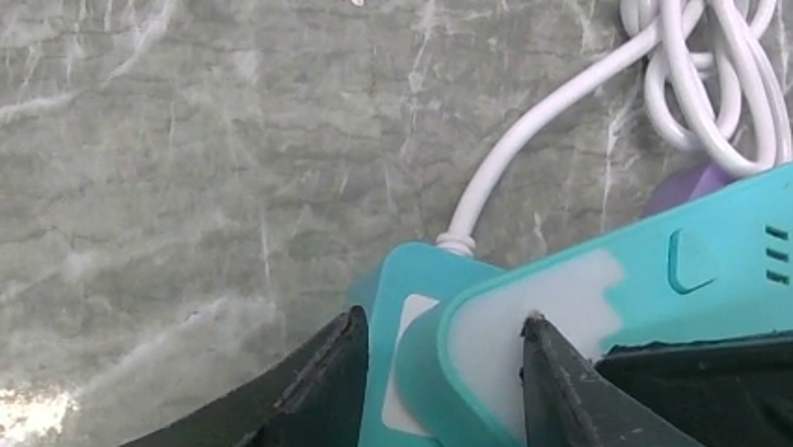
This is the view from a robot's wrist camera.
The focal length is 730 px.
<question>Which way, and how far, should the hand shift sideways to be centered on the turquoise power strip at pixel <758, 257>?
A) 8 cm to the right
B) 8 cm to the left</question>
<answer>A)</answer>
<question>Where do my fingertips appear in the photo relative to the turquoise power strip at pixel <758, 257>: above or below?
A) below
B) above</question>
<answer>A)</answer>
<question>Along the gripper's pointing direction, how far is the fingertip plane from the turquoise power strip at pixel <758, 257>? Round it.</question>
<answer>4 cm</answer>
